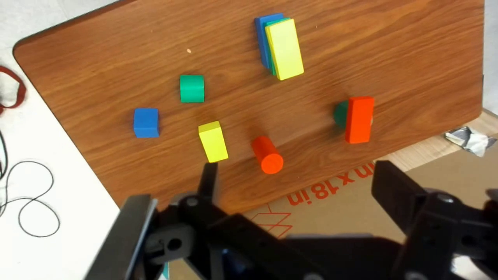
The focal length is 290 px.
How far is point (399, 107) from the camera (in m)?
0.44
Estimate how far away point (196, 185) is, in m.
0.43
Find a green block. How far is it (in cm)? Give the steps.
Location: (192, 88)
Opposite edges: (192, 74), (192, 102)
Apparent size = 102 - 74 = 28 px
Real size ~ 3.4 cm
Depth = focal length * real size / apparent size = 290 * 3.4 / 28 = 35.2 cm
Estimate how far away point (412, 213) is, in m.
0.13
